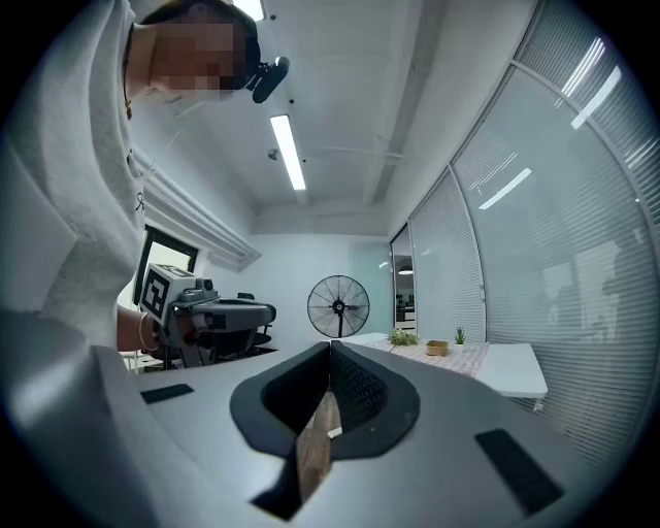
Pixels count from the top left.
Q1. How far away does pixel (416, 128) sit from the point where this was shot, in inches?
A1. approx. 65.7in

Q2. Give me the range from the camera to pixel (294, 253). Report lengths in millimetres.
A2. approx. 3197mm

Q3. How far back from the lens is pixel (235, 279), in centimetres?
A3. approx. 305.6cm

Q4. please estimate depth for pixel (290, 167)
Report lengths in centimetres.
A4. approx. 195.3cm

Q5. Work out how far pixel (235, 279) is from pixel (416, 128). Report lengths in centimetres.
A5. approx. 425.6cm

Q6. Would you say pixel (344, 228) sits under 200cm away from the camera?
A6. no

